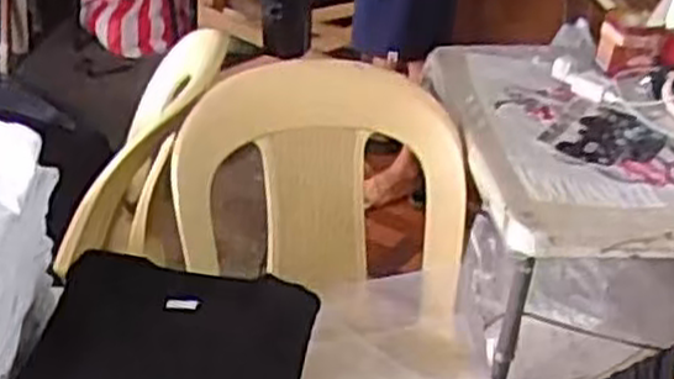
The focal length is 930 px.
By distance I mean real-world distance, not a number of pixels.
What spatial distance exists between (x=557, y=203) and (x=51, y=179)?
2.163ft

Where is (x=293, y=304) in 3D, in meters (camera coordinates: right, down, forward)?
(-0.041, 0.108, 0.878)

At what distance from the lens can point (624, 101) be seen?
1520 millimetres

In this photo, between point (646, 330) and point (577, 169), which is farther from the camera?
point (646, 330)

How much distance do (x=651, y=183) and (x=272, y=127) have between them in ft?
1.84

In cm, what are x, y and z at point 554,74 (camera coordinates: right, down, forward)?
(37.1, -19.5, 158.8)

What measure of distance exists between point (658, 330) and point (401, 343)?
2.149ft

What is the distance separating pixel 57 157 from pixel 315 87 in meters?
0.66

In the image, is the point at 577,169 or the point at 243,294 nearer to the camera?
the point at 243,294

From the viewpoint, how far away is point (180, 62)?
5.495ft

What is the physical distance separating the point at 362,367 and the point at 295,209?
29.1 cm

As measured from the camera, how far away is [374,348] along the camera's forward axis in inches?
58.23

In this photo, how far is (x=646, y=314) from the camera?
1.83 metres

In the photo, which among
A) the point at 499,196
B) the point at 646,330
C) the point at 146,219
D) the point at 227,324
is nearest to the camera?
the point at 227,324

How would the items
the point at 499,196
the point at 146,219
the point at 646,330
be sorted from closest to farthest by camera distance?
the point at 499,196
the point at 146,219
the point at 646,330

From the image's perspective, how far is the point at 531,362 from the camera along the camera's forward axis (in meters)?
1.82

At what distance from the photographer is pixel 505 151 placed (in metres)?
1.37

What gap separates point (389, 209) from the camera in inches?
106.98

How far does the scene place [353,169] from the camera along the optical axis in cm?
154.0

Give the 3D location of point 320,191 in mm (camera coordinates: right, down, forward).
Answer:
(-27, 5, 1548)

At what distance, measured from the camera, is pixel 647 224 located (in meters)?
1.23

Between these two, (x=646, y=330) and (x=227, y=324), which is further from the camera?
(x=646, y=330)

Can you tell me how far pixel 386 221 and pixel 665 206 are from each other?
59.23 inches
